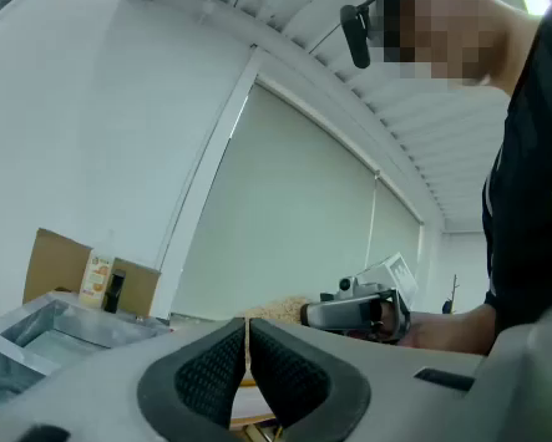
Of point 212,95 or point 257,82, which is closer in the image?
point 212,95

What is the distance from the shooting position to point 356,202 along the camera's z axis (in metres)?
2.003

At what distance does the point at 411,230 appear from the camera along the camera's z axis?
2976mm

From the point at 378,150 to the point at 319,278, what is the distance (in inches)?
66.89

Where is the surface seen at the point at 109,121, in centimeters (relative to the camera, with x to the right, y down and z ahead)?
(-80.1, -51.2, 64.7)

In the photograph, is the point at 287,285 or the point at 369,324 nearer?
the point at 369,324

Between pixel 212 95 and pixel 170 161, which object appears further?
pixel 212 95

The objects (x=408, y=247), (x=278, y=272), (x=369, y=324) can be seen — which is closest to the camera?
(x=369, y=324)

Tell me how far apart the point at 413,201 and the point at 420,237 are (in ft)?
2.882

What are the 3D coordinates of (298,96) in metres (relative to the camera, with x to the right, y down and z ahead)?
(0.230, -1.125, 1.545)

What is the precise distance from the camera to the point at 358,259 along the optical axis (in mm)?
1914

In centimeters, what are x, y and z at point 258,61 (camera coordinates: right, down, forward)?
(-9.2, -123.4, 120.3)

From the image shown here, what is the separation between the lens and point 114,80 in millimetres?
656

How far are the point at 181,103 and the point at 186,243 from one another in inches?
30.80

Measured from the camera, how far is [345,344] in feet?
0.249

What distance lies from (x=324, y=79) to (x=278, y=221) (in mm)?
1466

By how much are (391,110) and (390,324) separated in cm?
243.9

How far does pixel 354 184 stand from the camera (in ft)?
6.611

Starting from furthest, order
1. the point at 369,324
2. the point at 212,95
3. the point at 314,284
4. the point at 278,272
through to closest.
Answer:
the point at 314,284
the point at 278,272
the point at 212,95
the point at 369,324

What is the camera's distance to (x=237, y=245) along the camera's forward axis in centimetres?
116.8

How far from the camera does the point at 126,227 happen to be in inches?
26.32

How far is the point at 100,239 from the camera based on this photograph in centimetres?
59.4

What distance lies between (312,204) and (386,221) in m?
1.442
